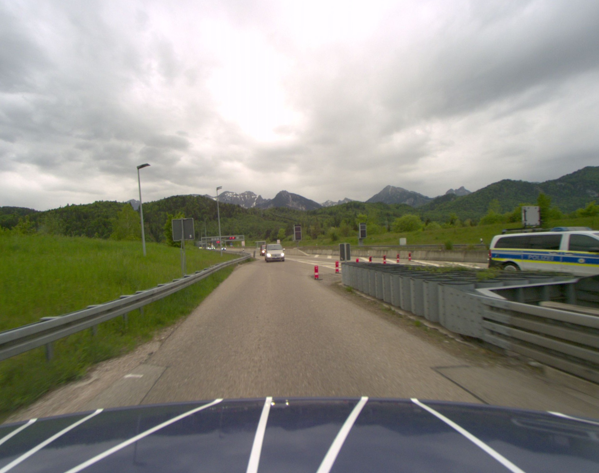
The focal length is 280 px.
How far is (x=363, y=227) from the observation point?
62.6 metres

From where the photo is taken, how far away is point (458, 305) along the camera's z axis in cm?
484

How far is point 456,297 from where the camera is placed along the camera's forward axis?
504 cm

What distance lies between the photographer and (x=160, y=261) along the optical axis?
16.8 meters

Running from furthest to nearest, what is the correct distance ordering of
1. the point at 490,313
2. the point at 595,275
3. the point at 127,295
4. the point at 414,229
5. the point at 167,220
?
the point at 414,229
the point at 167,220
the point at 595,275
the point at 127,295
the point at 490,313

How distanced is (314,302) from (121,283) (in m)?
6.15

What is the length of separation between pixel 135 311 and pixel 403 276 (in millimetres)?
6753

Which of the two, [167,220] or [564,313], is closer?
[564,313]

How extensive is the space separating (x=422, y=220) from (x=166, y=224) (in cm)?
6491

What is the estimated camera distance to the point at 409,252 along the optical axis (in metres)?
27.8

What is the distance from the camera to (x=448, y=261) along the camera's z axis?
23.7 meters

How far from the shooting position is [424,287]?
6.03m

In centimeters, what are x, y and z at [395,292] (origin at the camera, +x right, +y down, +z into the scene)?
(229, 139, 711)

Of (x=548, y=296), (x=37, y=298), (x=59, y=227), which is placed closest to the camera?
(x=548, y=296)

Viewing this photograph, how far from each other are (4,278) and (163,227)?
38491 mm

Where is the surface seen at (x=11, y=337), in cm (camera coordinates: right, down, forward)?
(-514, 178, 439)

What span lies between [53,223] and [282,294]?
27.9 m

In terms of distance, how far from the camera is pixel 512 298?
16.6 feet

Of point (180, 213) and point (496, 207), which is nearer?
point (180, 213)

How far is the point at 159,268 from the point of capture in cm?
1461

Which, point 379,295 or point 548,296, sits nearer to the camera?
point 548,296

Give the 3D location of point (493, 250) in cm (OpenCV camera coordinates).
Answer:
(826, 67, 1319)

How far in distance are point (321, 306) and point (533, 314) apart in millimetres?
4676
